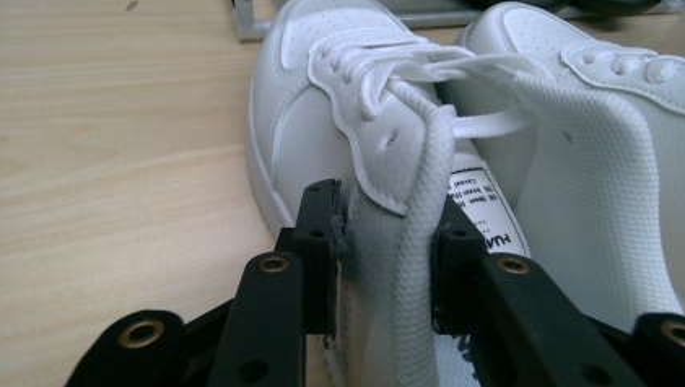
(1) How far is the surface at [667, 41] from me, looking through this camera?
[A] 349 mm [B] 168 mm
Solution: [A] 349 mm
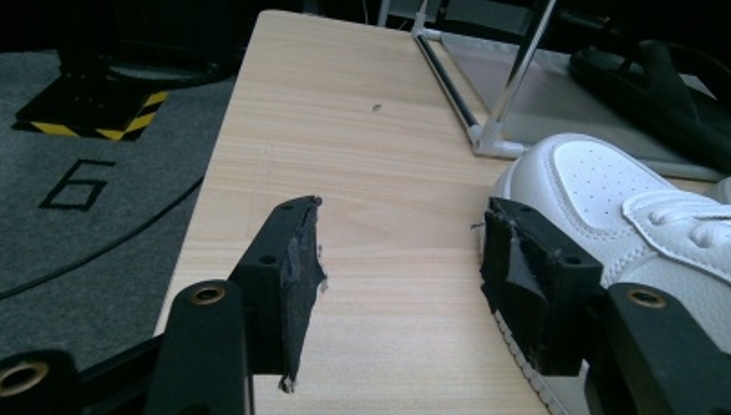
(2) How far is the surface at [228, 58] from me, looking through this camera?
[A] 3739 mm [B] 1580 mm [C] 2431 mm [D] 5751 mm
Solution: [B] 1580 mm
